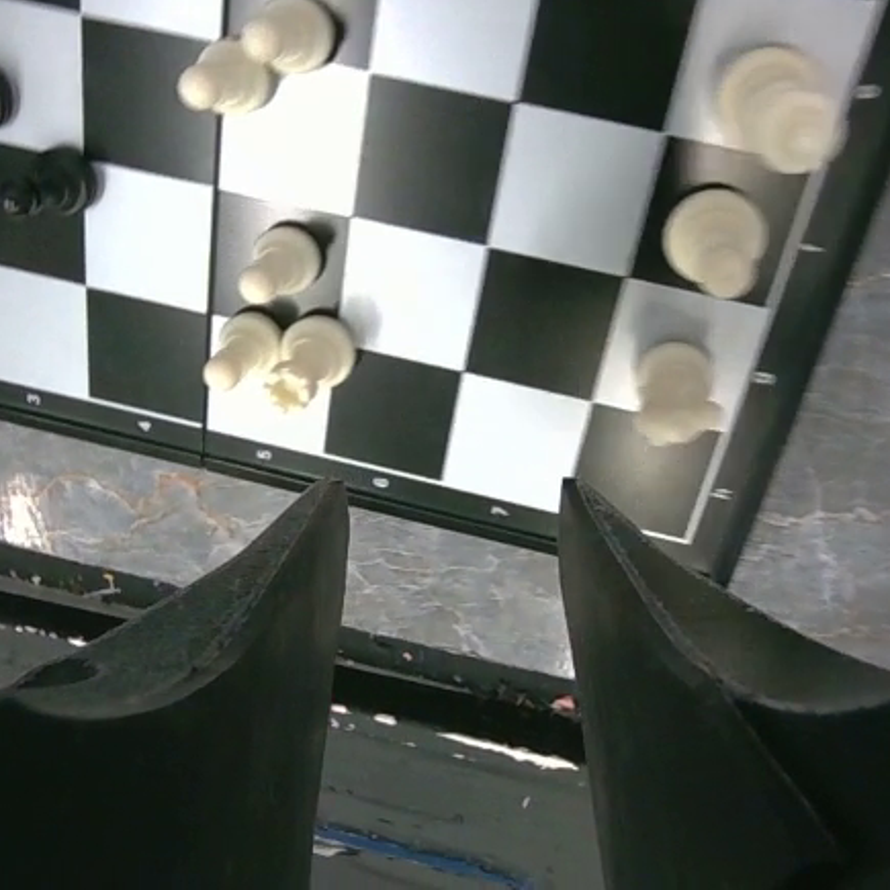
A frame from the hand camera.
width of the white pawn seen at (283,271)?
The white pawn seen at (283,271): about 1.5 cm.
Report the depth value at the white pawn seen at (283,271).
Roughly 19.5 cm.
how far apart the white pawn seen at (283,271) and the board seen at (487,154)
Straight line: 5.1 cm.
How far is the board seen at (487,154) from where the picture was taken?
18.9 cm or so.
